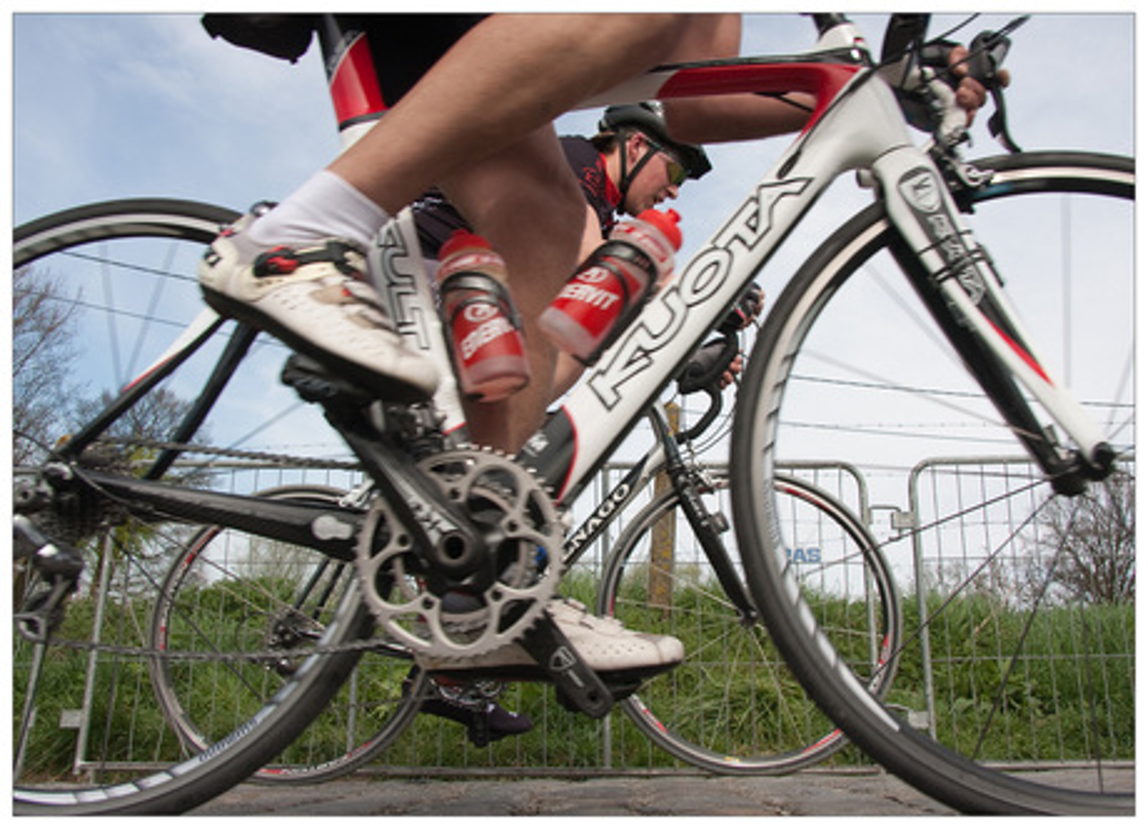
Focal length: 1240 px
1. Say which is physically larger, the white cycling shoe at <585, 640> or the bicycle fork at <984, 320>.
The bicycle fork.
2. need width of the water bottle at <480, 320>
7 centimetres.
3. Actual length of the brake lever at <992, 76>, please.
12 centimetres.
